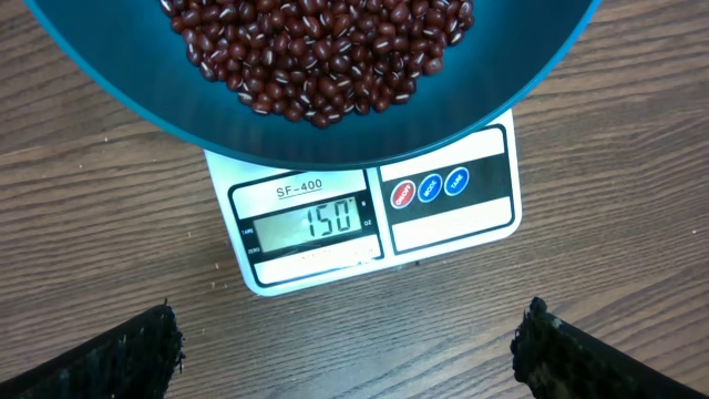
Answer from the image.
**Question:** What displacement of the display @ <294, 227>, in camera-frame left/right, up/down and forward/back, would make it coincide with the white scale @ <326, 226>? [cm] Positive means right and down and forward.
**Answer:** [+1.6, +0.0, +0.2]

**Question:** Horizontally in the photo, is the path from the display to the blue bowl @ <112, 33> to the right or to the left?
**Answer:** left

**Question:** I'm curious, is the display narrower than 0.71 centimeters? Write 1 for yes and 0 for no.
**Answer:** 0

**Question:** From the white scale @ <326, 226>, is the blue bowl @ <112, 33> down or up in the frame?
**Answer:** up

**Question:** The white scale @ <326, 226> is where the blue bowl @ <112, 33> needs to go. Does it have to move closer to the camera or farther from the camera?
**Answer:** farther

